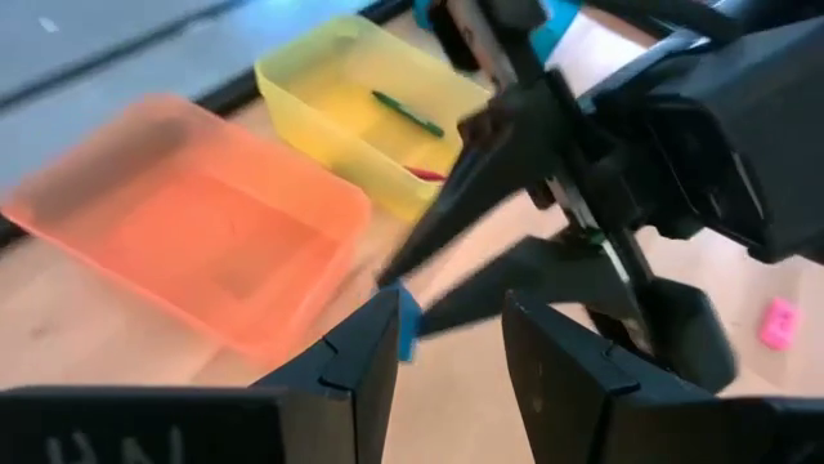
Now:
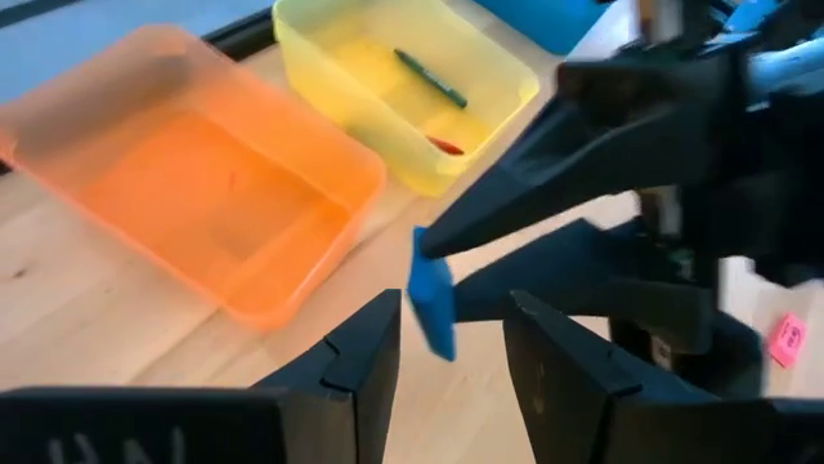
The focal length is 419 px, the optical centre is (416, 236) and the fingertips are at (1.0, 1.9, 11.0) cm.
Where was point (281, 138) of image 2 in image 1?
[272, 183]
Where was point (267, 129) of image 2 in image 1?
[258, 176]
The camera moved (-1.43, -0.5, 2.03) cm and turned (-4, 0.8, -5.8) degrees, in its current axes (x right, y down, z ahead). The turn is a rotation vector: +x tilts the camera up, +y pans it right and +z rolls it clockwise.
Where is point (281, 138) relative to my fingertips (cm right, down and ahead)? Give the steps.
Match in image 1: (272, 183)
Lens distortion: small, but the parallax is too slight for a reliable depth
Depth by eye ≈ 30.3 cm
Right of the camera = (x − centre x) × depth / focal length = (281 − 416) × 30.3 / 419 = -9.8 cm
Down from the camera = (y − centre y) × depth / focal length = (138 − 236) × 30.3 / 419 = -7.1 cm
Offset = (right, down, depth) − fingertips = (-9.8, -7.1, 30.3) − (1.0, 1.9, 11.0) = (-10.8, -9.0, 19.3) cm
Would the fingertips close on that exact spot? no
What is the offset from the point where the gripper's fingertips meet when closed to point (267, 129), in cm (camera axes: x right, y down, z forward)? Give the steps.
Match in image 1: (258, 176)
Lens distortion: small
Without the rotation = (258, 176) rotated by (4, -0.8, 5.8) degrees = (258, 129)
Disparity in x = 258 − 267 = -9 px, too small to triangulate
Depth by eye ≈ 30.3 cm
Right of the camera = (x − centre x) × depth / focal length = (267 − 416) × 30.3 / 419 = -10.8 cm
Down from the camera = (y − centre y) × depth / focal length = (129 − 236) × 30.3 / 419 = -7.7 cm
Offset = (right, down, depth) − fingertips = (-10.8, -7.7, 30.3) − (1.0, 1.9, 11.0) = (-11.8, -9.6, 19.3) cm
Would the fingertips close on that exact spot? no
